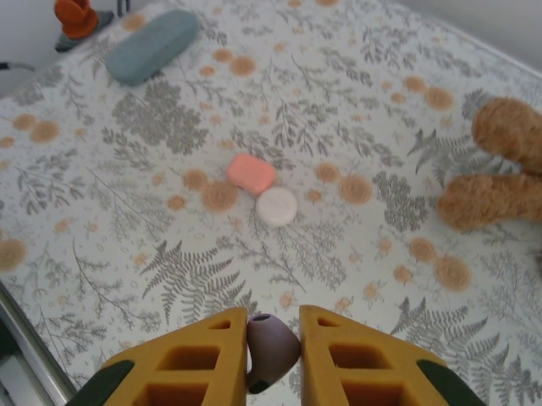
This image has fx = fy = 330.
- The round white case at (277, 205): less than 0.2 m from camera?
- nope
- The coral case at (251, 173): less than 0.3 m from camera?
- nope
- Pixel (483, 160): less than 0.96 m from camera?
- yep
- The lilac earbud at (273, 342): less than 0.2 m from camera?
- yep
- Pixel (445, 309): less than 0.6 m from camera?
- yep
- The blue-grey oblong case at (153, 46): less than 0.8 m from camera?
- yep
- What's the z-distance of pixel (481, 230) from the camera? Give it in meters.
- about 0.398 m
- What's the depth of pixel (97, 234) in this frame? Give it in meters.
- about 0.414 m
